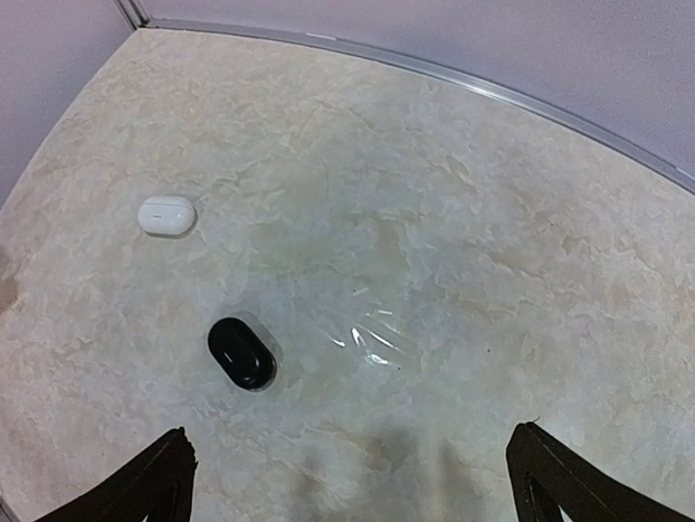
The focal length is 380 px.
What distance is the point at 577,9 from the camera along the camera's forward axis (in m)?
0.26

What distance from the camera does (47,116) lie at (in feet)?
1.56

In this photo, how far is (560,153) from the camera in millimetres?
352

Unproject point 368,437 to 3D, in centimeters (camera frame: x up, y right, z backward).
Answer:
(-14.1, 1.7, -28.2)

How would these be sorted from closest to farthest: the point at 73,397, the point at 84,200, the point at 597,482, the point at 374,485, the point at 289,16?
the point at 597,482 < the point at 374,485 < the point at 73,397 < the point at 84,200 < the point at 289,16

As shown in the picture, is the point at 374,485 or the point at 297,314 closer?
the point at 374,485

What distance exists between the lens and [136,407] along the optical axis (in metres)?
0.30

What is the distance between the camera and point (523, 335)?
29.7 cm

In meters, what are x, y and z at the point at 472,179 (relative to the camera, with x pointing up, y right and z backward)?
(0.079, 0.120, -0.350)

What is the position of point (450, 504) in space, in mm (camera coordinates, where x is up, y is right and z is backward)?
(-196, 83, -256)

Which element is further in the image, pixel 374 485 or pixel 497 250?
pixel 497 250

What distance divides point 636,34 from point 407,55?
274 millimetres

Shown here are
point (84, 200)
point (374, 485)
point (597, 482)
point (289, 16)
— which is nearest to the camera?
point (597, 482)

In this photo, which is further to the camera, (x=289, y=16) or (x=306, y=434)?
(x=289, y=16)

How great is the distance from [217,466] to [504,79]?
50.7cm

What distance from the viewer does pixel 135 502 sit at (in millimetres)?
62

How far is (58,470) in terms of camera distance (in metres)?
0.28

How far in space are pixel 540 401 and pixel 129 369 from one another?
0.38 m

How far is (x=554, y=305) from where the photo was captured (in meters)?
0.30

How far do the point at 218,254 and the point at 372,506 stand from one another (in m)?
0.26

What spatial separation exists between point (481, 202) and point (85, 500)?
0.35 meters

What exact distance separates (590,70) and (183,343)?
49.8 cm

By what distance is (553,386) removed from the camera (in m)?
0.28
